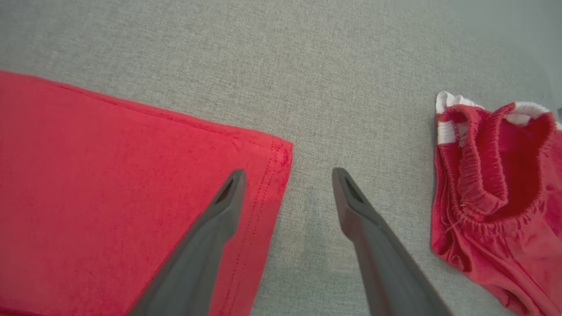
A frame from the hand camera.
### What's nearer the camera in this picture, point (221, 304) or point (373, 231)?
That's point (373, 231).

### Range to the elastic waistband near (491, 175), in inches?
I'd estimate 5.8 inches.

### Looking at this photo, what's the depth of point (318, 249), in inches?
About 6.1 inches.

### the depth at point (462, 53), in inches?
It's roughly 9.0 inches from the lens.

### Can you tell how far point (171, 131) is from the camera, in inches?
Estimated at 5.7 inches.

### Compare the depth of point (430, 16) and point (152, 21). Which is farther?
Point (430, 16), it's more distant.

